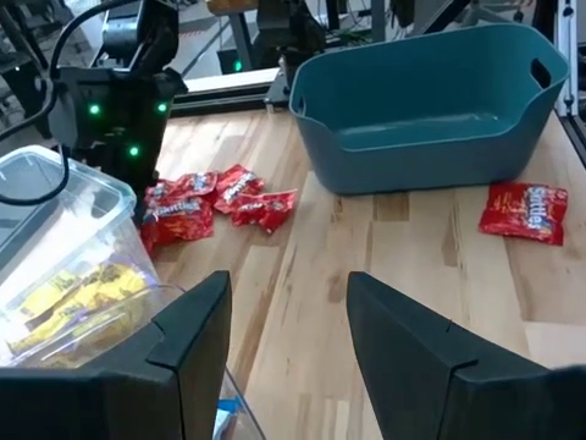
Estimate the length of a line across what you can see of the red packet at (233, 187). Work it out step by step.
Real span ≈ 6.3 cm
Opposite edges: (216, 199), (254, 174)
Apparent span = sqrt((254 - 216)^2 + (199 - 174)^2) = 45 px
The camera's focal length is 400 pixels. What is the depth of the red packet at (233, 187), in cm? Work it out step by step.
Distance from the camera = focal length * real span / apparent span = 400 * 6.3 / 45 = 56.0 cm
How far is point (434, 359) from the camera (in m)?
0.064
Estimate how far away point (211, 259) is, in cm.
47.2
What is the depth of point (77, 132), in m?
0.373
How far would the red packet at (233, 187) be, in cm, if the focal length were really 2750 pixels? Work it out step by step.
Distance from the camera = focal length * real span / apparent span = 2750 * 6.3 / 45 = 385.0 cm
